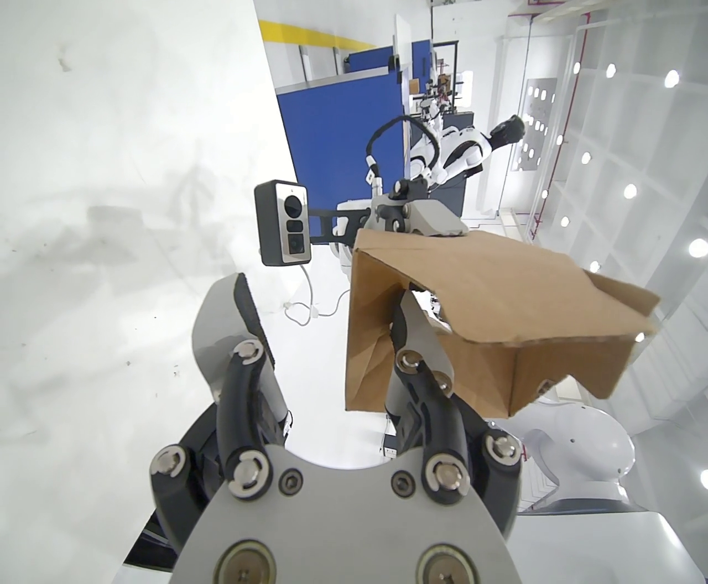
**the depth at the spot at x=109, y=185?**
Close to 0.207 m.

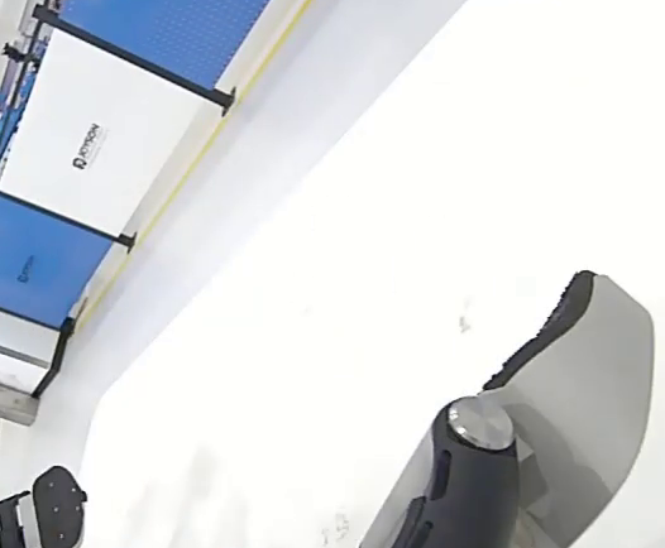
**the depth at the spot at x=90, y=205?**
Close to 3.119 m.

